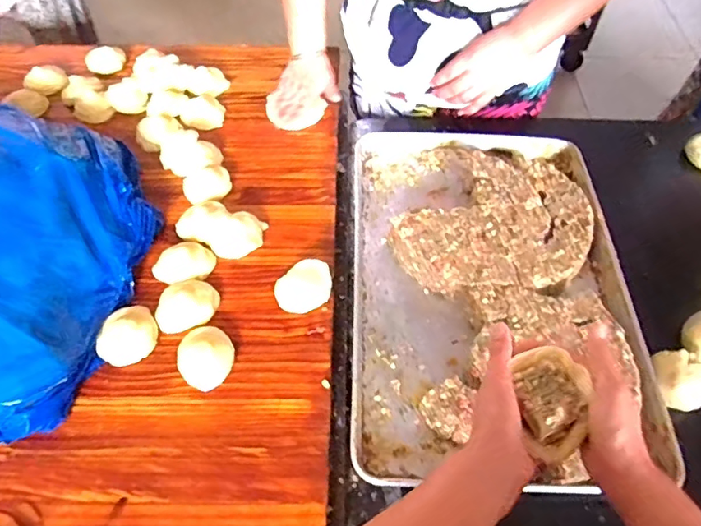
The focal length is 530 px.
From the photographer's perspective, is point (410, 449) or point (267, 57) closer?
point (410, 449)

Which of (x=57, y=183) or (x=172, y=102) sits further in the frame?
(x=172, y=102)

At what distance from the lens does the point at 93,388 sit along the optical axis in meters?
0.70

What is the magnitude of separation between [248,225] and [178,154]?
21.8 centimetres

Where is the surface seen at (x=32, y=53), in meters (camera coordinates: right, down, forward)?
(-0.676, -0.445, 1.116)

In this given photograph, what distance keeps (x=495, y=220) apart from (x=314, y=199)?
0.30 meters

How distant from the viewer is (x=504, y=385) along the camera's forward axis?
0.46 meters

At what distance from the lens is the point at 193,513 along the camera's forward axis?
61.0 centimetres

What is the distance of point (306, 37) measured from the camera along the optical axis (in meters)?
0.99

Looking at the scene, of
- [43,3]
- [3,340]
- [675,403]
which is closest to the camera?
[3,340]

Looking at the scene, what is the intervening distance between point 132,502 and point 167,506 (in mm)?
42

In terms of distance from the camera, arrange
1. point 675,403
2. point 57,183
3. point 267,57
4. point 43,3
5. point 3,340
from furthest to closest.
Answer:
point 43,3
point 267,57
point 57,183
point 675,403
point 3,340

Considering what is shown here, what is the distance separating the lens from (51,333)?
0.67 m

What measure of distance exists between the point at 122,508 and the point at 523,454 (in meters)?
0.47

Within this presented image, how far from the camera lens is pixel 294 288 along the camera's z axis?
0.77 m

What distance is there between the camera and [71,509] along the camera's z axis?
2.019 feet

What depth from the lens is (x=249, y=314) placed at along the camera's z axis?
0.77 m

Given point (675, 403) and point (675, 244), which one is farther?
point (675, 244)

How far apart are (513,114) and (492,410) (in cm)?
77.3

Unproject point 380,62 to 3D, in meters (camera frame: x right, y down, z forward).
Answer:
(0.056, -0.383, 1.006)

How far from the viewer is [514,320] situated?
748 mm

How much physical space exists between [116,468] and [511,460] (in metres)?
0.48

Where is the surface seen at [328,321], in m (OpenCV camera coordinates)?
(-0.032, 0.084, 0.759)
